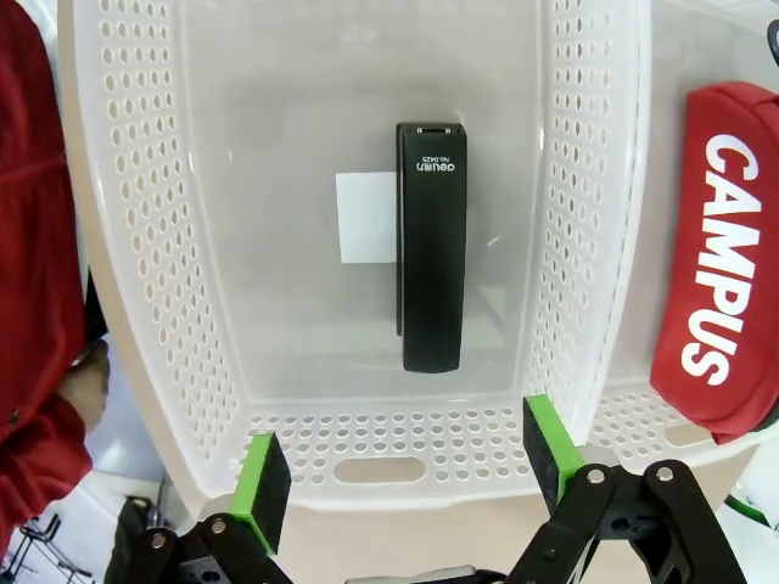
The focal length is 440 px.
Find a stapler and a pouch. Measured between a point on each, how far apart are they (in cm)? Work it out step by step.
Stapler: at (432, 246), depth ≈ 19.4 cm
Pouch: at (715, 262), depth ≈ 20.4 cm
Gap across the image ≈ 16.7 cm
Depth gap = 20.4 - 19.4 = 1.0 cm
Distance = √(gap across the image² + depth gap²) = √(16.7² + 1.0²) = 16.7 cm
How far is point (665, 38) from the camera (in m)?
0.18
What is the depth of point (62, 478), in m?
0.28
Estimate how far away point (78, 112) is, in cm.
19.5
